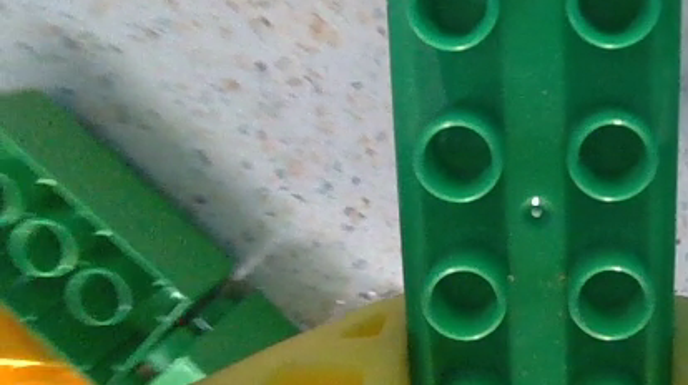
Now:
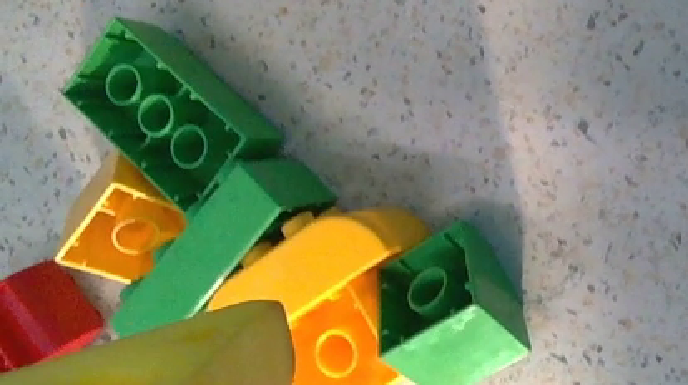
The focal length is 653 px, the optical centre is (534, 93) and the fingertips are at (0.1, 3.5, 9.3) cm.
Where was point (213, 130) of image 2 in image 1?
[131, 272]
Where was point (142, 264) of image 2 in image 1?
out of view
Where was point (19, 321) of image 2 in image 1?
out of view
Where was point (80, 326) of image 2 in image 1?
out of view
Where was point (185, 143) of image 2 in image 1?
[88, 290]
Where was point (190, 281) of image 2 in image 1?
out of view
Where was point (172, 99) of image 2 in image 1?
[64, 224]
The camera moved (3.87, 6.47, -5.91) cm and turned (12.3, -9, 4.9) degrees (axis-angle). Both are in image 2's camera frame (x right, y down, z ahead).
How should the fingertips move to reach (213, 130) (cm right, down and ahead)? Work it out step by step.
In image 1: (131, 272)
Lens distortion: small
With the camera's turn undone = (131, 272) rotated by (-12.3, 9, -4.9) degrees = (255, 444)
Parallax in y = 444 - 130 = 314 px
Pixels from centre = 444 - 93 = 351 px
Depth = (focal length · move down - pixels from centre · move ahead) / parallax = (653 · 6.47 - 351 · (-5.91)) / 314 = (4224.91 - (-2074.41)) / 314 = 6299.32 / 314 = 20.1 cm
Right of the camera = (x - centre x) · depth / focal length = (213 - 534) · 20.1 / 653 = -9.9 cm
Down from the camera = (y - centre y) · depth / focal length = (130 - 93) · 20.1 / 653 = 1.1 cm
From the fingertips = (right, down, depth) - fingertips = (-9.9, 1.1, 20.1) - (0.1, 3.5, 9.3) = (-10.0, -2.4, 10.8) cm
Between the fingers? no
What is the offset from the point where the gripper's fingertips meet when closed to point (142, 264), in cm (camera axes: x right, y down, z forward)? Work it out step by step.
In image 1: out of view, so can't triangulate
Estimated depth ≈ 20.7 cm
Right of the camera ≈ -12.6 cm
Down from the camera ≈ 5.5 cm
From the fingertips = (right, down, depth) - fingertips = (-12.6, 5.5, 20.7) - (0.1, 3.5, 9.3) = (-12.7, 2.0, 11.4) cm
Between the fingers? no
